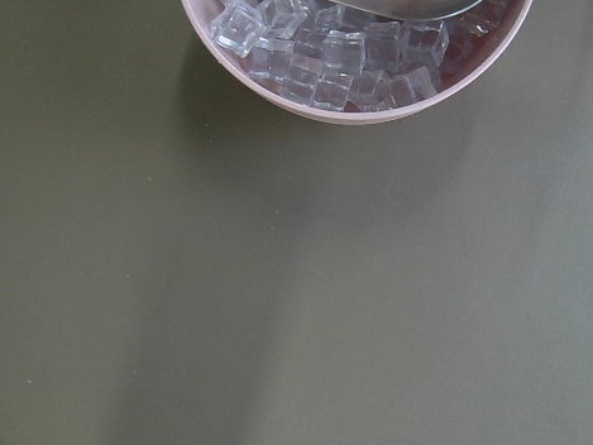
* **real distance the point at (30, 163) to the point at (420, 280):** 27.9 centimetres
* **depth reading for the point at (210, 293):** 39.7 centimetres
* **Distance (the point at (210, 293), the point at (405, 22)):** 21.2 centimetres
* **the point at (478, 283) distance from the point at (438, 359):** 5.7 centimetres
